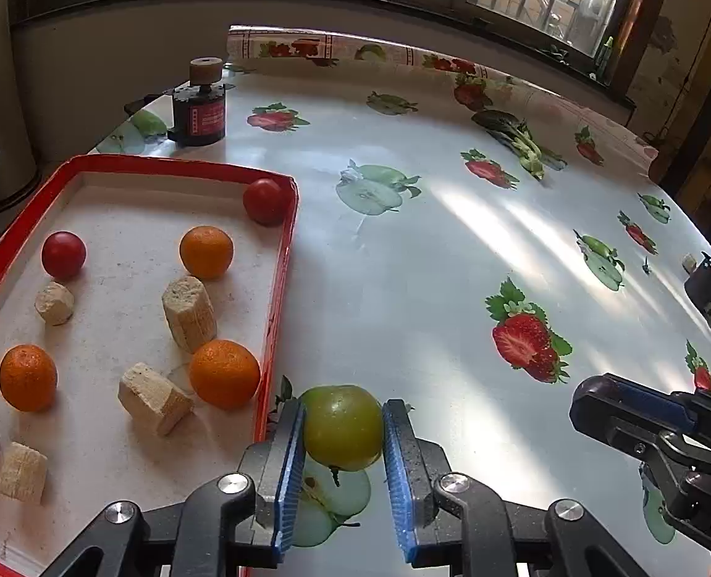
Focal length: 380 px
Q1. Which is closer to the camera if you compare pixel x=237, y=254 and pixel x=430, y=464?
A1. Pixel x=430, y=464.

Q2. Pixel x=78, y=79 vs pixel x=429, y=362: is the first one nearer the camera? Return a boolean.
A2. False

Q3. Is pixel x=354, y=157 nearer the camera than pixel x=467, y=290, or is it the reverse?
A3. Pixel x=467, y=290.

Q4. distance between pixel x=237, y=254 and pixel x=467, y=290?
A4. 174mm.

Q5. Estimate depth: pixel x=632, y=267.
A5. 383mm.

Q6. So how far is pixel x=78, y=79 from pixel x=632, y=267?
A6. 2039mm.

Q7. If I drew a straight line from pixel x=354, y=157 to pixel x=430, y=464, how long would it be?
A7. 359mm.

